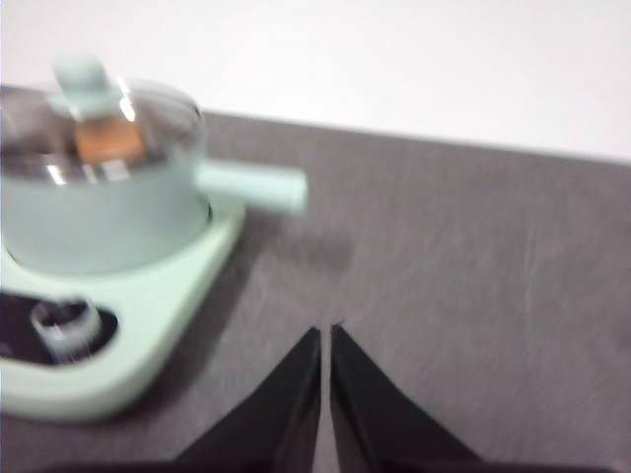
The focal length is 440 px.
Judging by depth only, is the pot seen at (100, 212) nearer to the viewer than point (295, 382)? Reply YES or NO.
NO

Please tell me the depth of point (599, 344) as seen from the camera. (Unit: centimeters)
It's 37.1 cm away.

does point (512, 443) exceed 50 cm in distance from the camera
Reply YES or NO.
NO

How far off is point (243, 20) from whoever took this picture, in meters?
That's 0.667 m.

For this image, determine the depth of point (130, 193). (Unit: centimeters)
About 28.7 cm from the camera.

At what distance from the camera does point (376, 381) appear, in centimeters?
About 9.0 cm.

